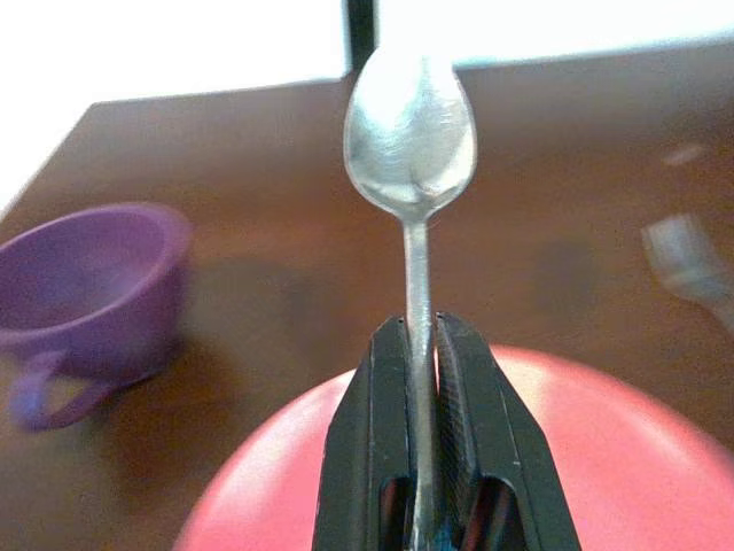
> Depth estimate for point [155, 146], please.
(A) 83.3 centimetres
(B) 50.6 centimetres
B
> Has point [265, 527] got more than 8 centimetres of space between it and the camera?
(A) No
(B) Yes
B
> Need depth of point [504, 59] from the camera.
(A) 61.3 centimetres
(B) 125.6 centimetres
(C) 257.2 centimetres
A
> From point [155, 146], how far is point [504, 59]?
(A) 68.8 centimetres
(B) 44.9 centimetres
B
